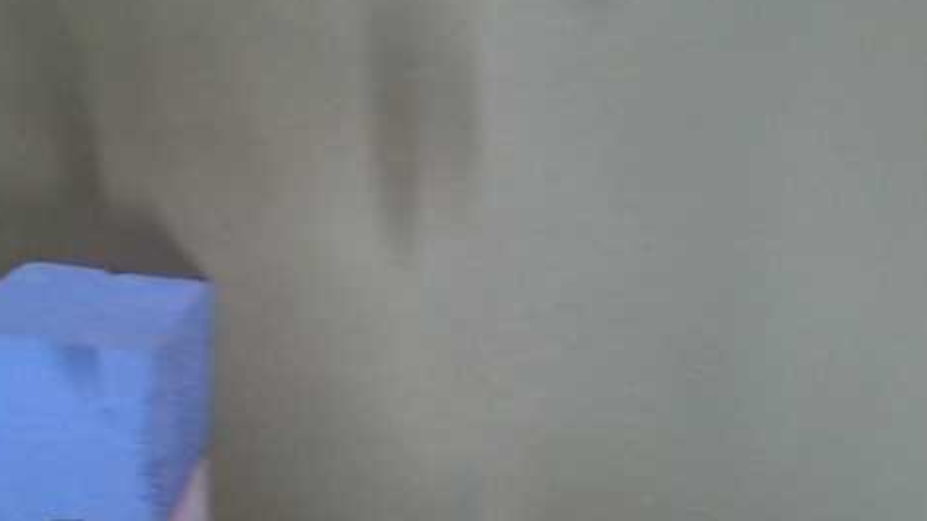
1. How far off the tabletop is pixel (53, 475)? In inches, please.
Its height is 2.2 inches.
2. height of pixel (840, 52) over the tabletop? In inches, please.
It's 0.0 inches up.
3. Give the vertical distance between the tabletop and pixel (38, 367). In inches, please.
It's 2.2 inches up.
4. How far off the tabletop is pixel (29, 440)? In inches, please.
Its height is 2.2 inches.
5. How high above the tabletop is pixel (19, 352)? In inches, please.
It's 2.2 inches up.
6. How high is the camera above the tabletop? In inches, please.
It's 9.1 inches up.
